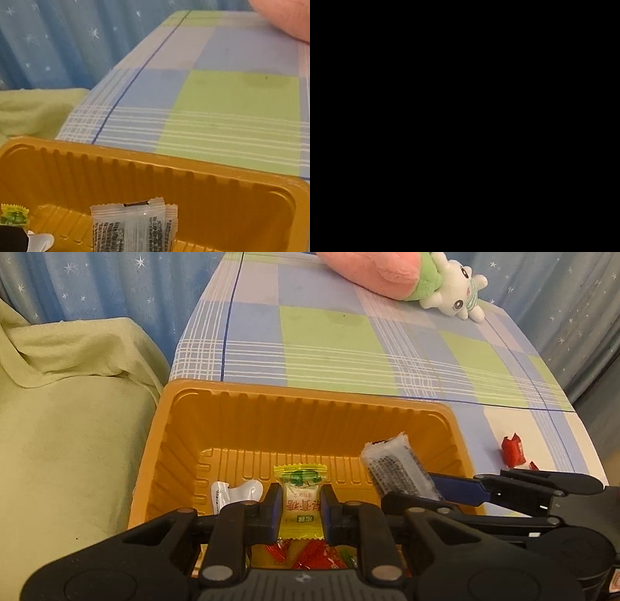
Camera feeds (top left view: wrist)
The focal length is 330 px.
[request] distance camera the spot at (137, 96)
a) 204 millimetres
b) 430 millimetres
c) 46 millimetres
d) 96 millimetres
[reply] b) 430 millimetres
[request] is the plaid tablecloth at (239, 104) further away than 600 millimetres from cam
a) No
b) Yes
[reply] a) No
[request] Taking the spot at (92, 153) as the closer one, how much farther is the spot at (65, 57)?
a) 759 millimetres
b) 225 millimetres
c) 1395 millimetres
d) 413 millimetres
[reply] a) 759 millimetres
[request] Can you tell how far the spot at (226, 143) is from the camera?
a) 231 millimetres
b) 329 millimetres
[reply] b) 329 millimetres
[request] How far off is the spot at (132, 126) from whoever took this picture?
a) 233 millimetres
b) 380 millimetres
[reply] b) 380 millimetres
